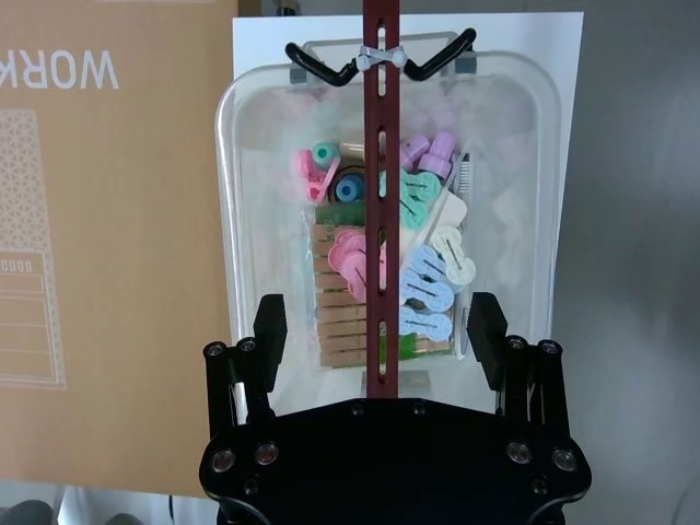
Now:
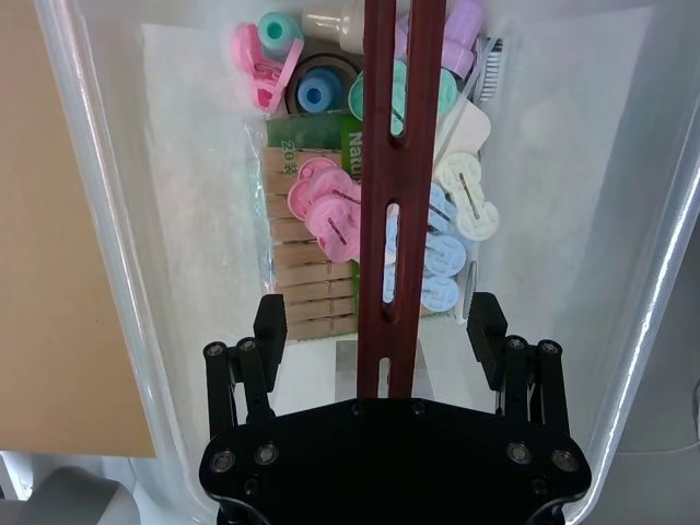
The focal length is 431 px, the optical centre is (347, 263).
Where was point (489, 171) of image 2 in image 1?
[470, 241]
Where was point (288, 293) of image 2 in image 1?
[325, 329]
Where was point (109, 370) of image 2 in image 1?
[180, 408]
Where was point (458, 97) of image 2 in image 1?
[442, 190]
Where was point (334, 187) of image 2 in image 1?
[359, 247]
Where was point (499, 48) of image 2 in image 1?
[467, 159]
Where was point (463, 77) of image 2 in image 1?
[444, 177]
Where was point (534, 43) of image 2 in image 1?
[491, 155]
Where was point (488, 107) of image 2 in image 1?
[464, 197]
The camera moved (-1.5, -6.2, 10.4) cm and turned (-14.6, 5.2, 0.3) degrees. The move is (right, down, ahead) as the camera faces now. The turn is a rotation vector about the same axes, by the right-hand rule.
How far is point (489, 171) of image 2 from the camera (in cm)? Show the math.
Same point in image 1: (470, 241)
Lens distortion: small
With the camera's turn undone = (470, 241) rotated by (14.6, -5.2, -0.3) degrees = (433, 128)
Shift in x = 433 - 489 = -56 px
Pixels from centre = 433 - 347 = 86 px
Depth = (focal length × move right - pixels from centre × move ahead) / shift = (431 × (-1.5) - 86 × 10.4) / (-56) = (-646.5 - 894.4) / (-56) = -1540.9 / (-56) = 27.5 cm
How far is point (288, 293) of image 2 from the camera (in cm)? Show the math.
Same point in image 1: (325, 329)
Lens distortion: small
With the camera's turn undone = (325, 329) rotated by (14.6, -5.2, -0.3) degrees = (286, 219)
Shift in y = 219 - 293 = -74 px
Pixels from centre = 219 - 263 = -44 px
Depth = (focal length × move down - pixels from centre × move ahead) / shift = (431 × (-6.2) - (-44) × 10.4) / (-74) = (-2672.2 - (-457.6)) / (-74) = -2214.6 / (-74) = 29.9 cm
